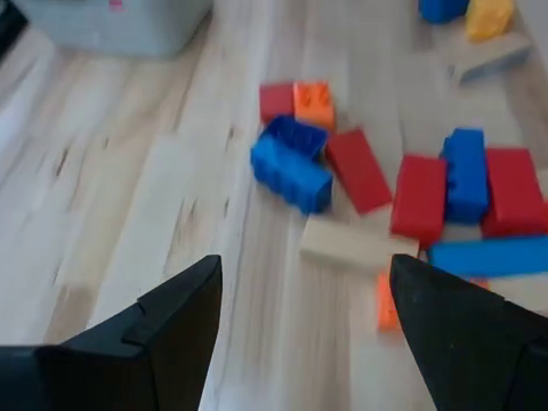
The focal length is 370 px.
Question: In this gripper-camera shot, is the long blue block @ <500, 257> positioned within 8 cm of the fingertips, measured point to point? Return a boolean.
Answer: False

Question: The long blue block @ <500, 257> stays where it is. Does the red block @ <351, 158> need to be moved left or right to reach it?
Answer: Right.

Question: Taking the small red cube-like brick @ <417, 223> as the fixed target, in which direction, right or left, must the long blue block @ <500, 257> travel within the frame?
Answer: Left.

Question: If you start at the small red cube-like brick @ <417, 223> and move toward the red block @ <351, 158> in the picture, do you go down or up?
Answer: Up.

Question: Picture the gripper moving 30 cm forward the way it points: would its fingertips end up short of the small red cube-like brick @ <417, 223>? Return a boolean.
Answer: False

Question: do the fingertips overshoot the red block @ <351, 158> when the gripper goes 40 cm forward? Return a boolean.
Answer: True

